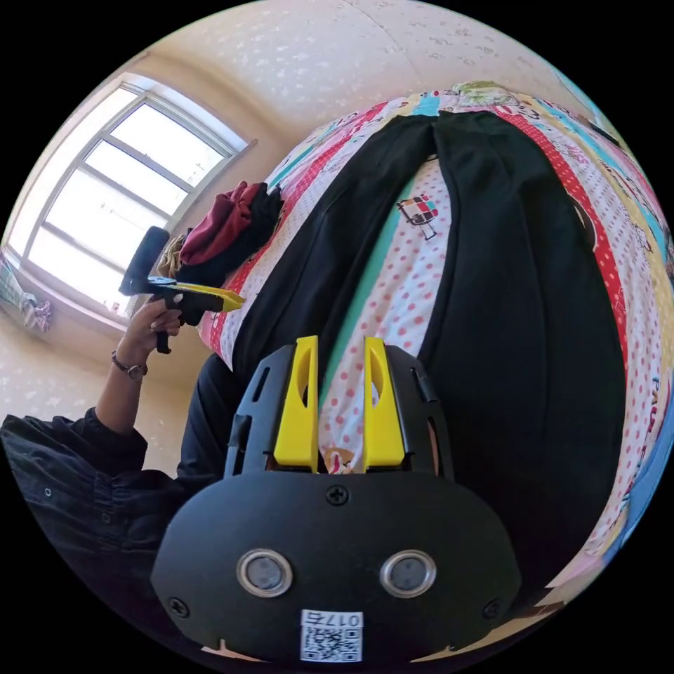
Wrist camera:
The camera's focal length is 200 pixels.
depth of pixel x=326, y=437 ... 21 cm
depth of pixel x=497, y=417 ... 12 cm
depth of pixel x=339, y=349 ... 24 cm
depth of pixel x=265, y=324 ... 33 cm
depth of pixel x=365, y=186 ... 33 cm
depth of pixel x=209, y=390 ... 41 cm
